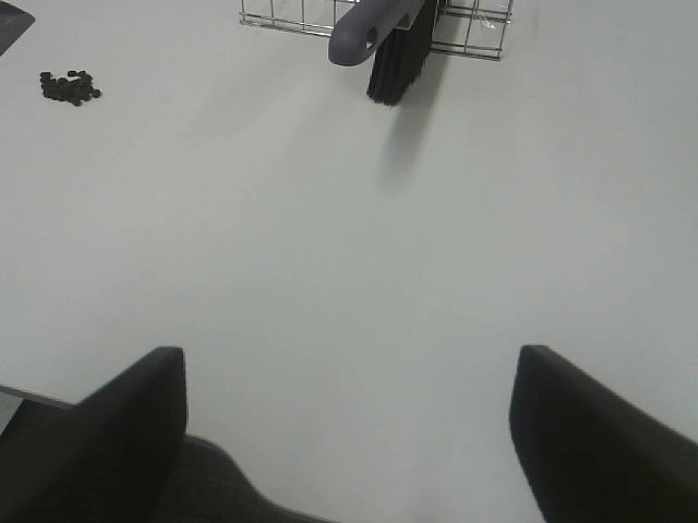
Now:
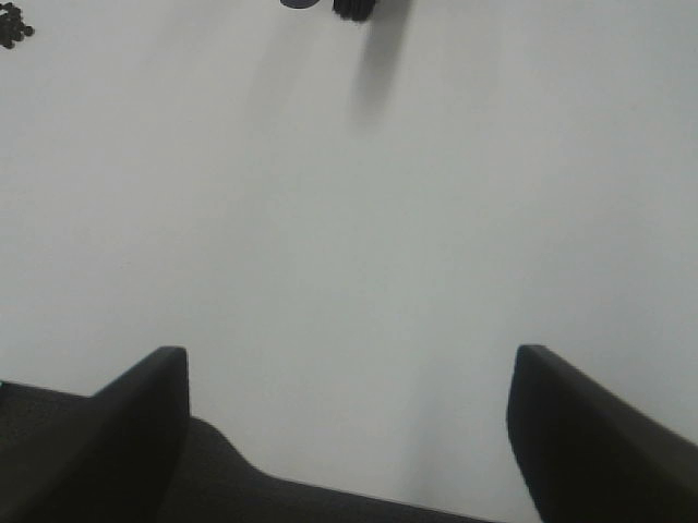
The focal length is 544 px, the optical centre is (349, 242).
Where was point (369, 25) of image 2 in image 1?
[398, 109]
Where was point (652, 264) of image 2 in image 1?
[669, 326]
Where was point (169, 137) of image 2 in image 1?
[210, 185]
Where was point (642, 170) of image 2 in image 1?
[654, 242]
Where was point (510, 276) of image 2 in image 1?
[529, 327]
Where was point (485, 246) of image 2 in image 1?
[504, 298]
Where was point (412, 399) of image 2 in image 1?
[429, 438]
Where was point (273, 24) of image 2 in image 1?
[313, 103]
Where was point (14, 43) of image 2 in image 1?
[82, 102]
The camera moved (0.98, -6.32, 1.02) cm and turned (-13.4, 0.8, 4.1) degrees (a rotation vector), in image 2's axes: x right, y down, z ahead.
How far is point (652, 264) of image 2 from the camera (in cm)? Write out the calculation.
Same point in image 1: (669, 326)
Lens distortion: small
Without the rotation = (669, 326) rotated by (13.4, -0.8, -4.1) degrees = (658, 175)
Shift in y = 175 - 264 = -89 px
Pixels from centre = 175 - 242 = -67 px
Depth = (focal length · move down - pixels from centre · move ahead) / shift = (544 · (-6.32) - (-67) · 1.02) / (-89) = (-3438.08 - (-68.34)) / (-89) = -3369.74 / (-89) = 37.9 cm
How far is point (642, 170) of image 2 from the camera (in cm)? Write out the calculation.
Same point in image 1: (654, 242)
Lens distortion: small
Without the rotation = (654, 242) rotated by (13.4, -0.8, -4.1) degrees = (648, 91)
Shift in y = 91 - 170 = -79 px
Pixels from centre = 91 - 242 = -151 px
Depth = (focal length · move down - pixels from centre · move ahead) / shift = (544 · (-6.32) - (-151) · 1.02) / (-79) = (-3438.08 - (-154.02)) / (-79) = -3284.06 / (-79) = 41.6 cm
